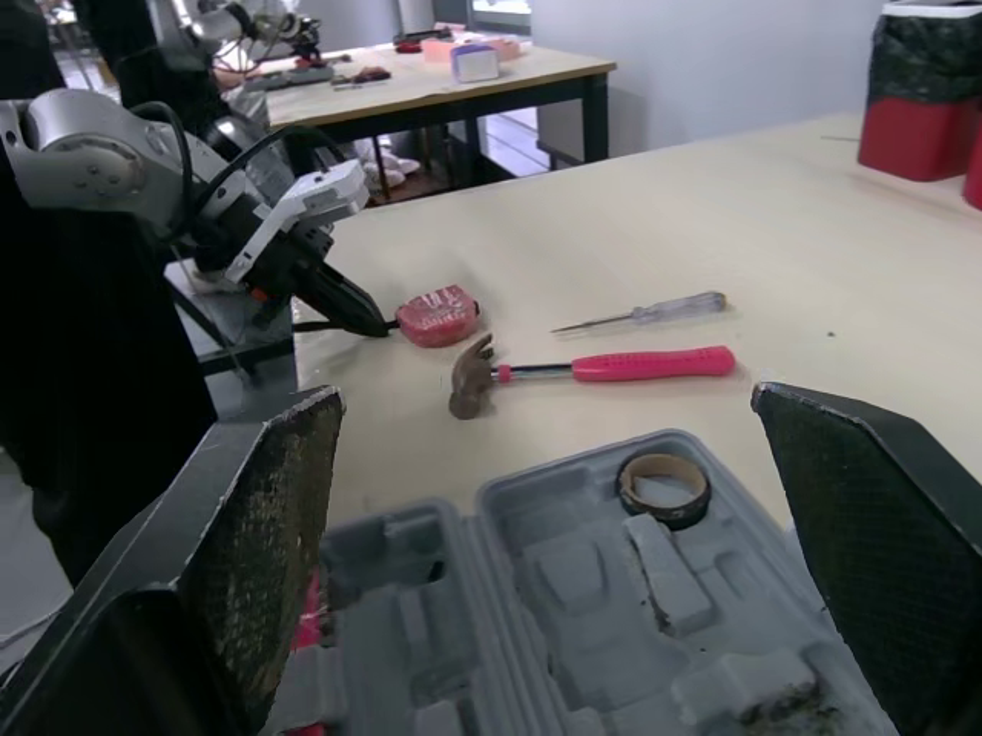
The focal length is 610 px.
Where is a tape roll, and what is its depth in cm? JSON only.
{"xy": [677, 517], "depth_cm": 27.3}
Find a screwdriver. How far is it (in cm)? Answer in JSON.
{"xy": [708, 302], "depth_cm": 42.9}
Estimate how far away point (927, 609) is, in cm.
6.3
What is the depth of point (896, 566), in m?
0.067
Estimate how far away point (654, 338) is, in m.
0.418
